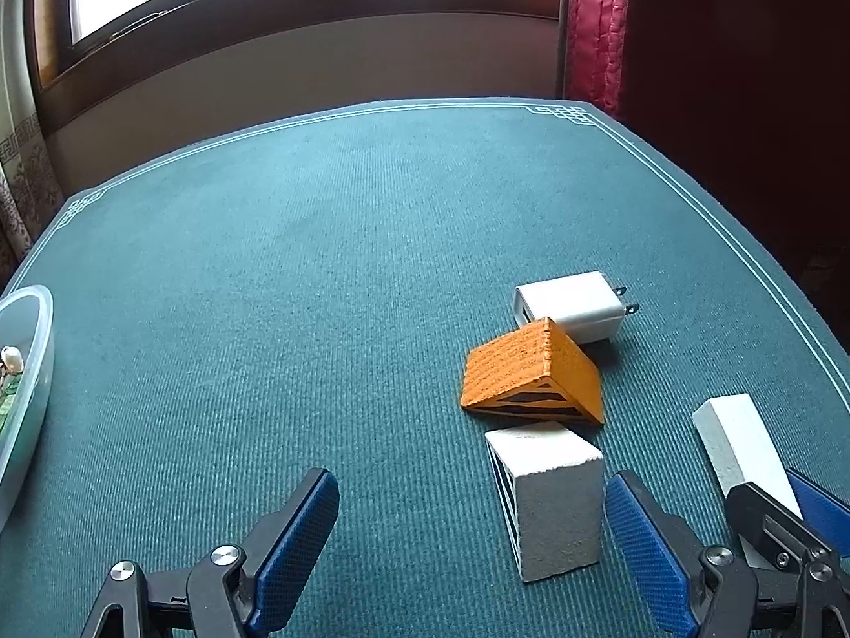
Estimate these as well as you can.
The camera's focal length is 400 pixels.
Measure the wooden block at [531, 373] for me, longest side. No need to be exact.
~56 millimetres
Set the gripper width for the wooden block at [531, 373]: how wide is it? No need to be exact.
~37 millimetres
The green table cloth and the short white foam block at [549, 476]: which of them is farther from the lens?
the green table cloth
